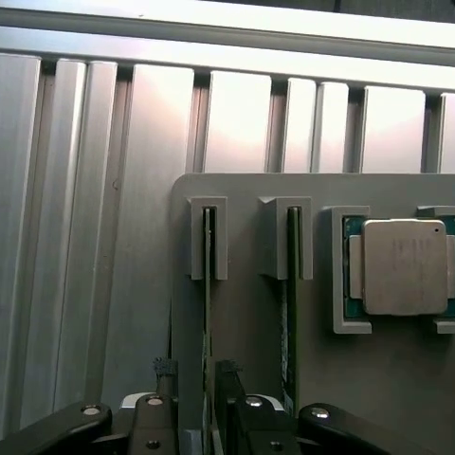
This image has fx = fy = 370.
will need to grip the square silver processor located at (402,265), how wide is it
(in centimetres) Answer in a sentence. I'd say 3.8 cm.
Check which of the ram located at (208,284) and the ribbed metal table located at (18,236) is farther from the camera. Tell me briefly. The ribbed metal table.
If I'm looking through this camera, how far away is the grey holder located at (255,323)? (in centimetres) Tell me briefly. About 17.8 cm.
